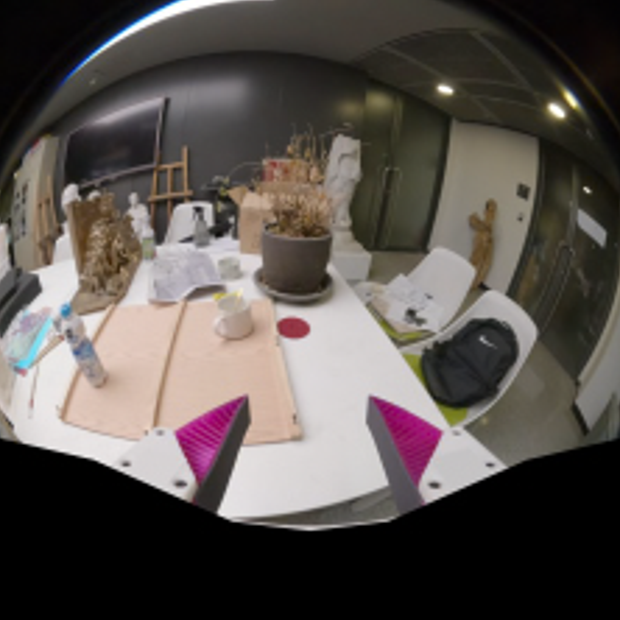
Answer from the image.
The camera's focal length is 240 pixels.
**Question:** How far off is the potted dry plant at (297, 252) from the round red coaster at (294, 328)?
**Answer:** approximately 8.3 inches

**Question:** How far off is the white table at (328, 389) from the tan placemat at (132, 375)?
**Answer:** approximately 17.7 inches

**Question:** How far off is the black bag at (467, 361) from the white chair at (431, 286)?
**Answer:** approximately 27.7 inches

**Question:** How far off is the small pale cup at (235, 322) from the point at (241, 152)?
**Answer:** approximately 93.5 inches

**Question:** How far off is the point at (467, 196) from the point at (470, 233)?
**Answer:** approximately 23.3 inches

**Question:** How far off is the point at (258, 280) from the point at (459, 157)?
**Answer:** approximately 157.9 inches

